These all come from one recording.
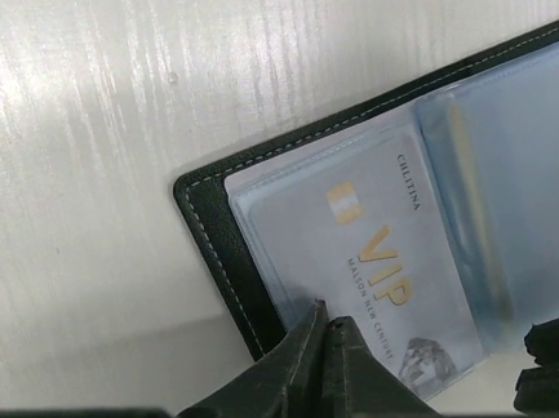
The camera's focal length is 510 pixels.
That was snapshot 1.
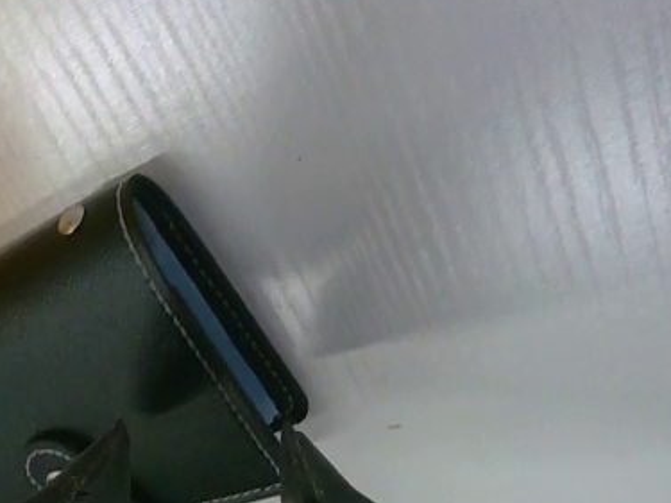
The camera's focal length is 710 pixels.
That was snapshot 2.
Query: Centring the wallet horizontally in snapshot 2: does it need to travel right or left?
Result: Right
